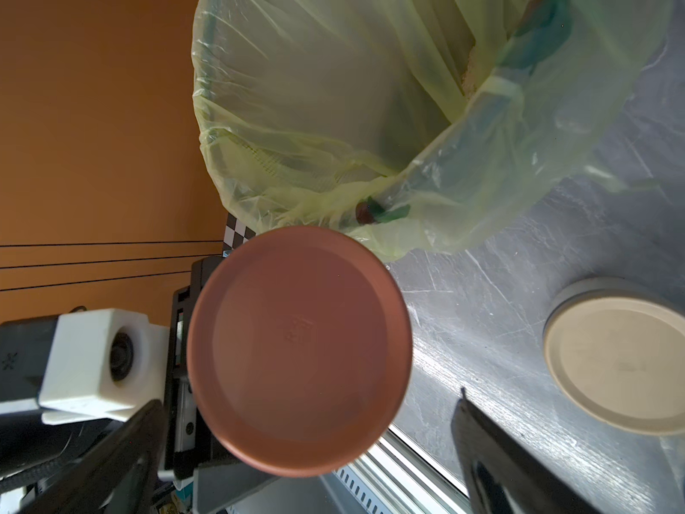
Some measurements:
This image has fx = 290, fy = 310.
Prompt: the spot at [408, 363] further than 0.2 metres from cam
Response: no

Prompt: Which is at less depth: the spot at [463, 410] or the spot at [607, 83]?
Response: the spot at [463, 410]

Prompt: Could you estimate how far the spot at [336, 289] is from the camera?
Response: approx. 0.09 metres

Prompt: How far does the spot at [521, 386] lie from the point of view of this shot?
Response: approx. 0.35 metres

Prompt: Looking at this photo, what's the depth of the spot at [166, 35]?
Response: approx. 0.48 metres

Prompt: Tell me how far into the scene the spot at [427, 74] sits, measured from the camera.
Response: approx. 0.30 metres

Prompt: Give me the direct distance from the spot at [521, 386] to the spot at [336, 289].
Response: approx. 0.34 metres

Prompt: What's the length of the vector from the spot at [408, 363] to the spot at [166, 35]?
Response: approx. 0.66 metres

